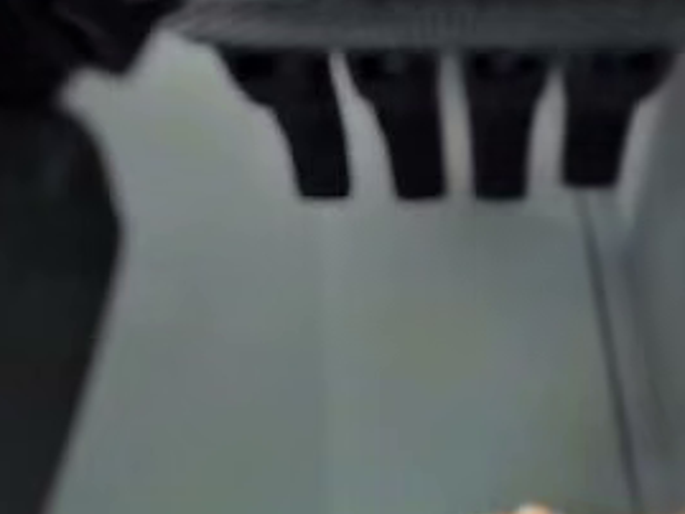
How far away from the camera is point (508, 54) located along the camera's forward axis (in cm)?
9.2

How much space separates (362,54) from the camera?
0.310ft

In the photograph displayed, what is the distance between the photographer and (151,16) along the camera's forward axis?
7.5 cm

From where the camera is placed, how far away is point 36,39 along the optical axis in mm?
82

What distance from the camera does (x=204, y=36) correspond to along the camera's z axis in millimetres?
84

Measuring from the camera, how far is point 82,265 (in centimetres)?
9.7

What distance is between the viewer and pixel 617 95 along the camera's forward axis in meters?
0.11

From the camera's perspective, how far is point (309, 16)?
73 millimetres
